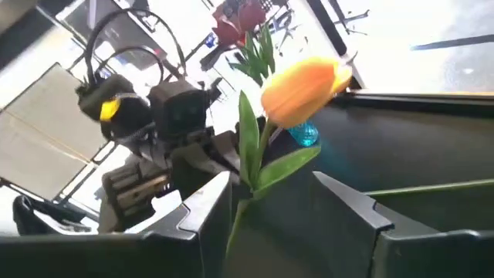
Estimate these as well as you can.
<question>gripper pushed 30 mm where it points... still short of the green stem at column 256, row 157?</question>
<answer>Yes</answer>
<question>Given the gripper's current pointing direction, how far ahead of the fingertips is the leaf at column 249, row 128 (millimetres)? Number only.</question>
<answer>80</answer>
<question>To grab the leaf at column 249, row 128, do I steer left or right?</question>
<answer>left</answer>
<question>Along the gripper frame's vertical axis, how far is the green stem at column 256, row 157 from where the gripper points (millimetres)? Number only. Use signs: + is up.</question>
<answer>-24</answer>
